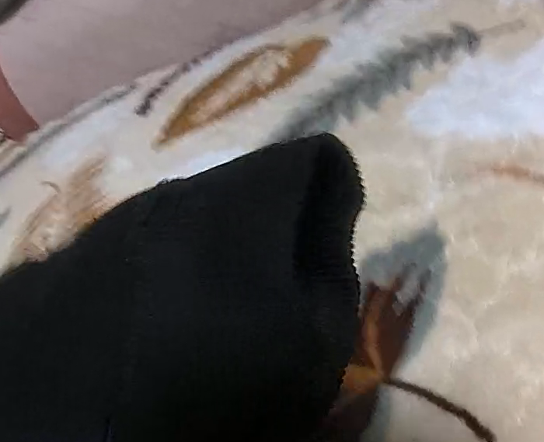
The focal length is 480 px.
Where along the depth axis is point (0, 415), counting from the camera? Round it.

Roughly 15 cm

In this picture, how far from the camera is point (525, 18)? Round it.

Roughly 28 cm

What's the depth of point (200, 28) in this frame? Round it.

Roughly 53 cm

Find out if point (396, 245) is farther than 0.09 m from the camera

Yep

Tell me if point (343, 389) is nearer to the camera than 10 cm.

Nope

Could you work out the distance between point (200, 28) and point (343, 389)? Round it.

Roughly 48 cm

